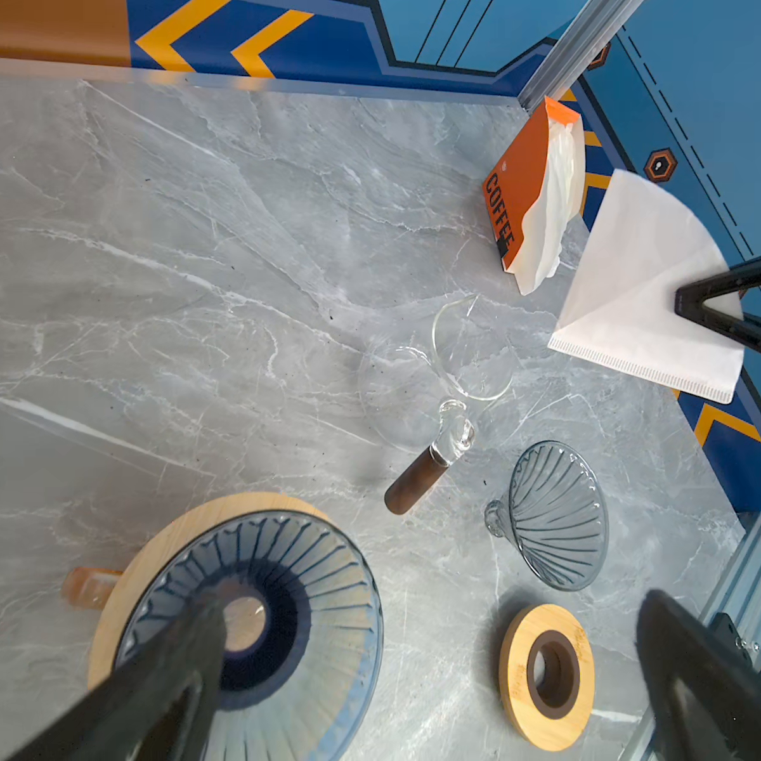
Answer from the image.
which way does the white coffee filter need to move to get to the brown handle? left or right?
left
Moving the white coffee filter toward the brown handle: up or down, as seen in the picture?
down
